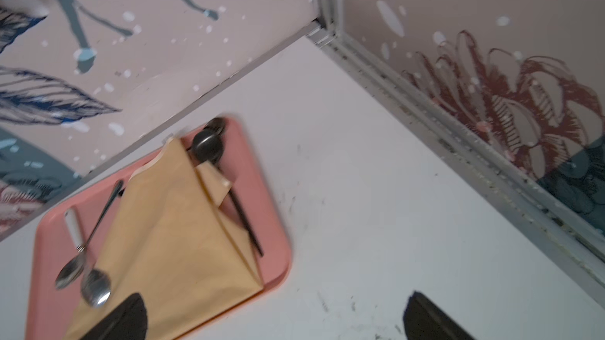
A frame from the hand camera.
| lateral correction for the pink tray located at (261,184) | Left. |
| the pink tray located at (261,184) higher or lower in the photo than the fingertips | Higher. |
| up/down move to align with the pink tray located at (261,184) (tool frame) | Down by 10.4 cm. |
